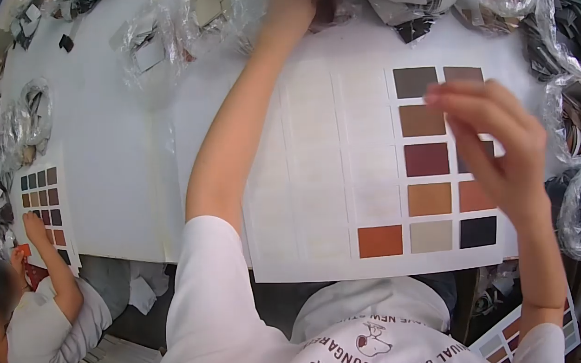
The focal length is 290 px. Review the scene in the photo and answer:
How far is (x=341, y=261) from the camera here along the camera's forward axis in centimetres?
43.1

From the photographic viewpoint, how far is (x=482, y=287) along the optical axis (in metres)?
0.712

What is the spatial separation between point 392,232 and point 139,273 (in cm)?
92.7

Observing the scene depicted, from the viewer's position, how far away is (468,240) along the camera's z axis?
37.5cm

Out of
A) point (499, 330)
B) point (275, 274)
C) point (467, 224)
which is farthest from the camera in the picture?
point (499, 330)

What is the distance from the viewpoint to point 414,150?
39.4 cm

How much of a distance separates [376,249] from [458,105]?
304mm

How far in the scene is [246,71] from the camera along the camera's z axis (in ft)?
1.095

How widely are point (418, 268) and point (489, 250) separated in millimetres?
128

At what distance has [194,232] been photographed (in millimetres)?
261

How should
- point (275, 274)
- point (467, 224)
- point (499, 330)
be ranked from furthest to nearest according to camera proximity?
point (499, 330) → point (275, 274) → point (467, 224)

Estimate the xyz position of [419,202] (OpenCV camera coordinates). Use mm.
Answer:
(193, 28, 398)

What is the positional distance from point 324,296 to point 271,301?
1106 mm

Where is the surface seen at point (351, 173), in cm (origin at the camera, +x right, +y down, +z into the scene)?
(9.1, -1.3, 41.8)

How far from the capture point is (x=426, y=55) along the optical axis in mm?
377

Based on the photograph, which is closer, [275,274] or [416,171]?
[416,171]

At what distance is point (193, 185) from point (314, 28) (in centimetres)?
30.7

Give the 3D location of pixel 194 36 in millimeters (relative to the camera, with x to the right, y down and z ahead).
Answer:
(-155, -237, 401)

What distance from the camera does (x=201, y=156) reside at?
12.16 inches

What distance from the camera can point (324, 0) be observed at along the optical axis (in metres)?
0.377

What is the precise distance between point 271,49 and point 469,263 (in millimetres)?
435

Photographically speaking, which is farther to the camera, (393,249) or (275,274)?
(275,274)
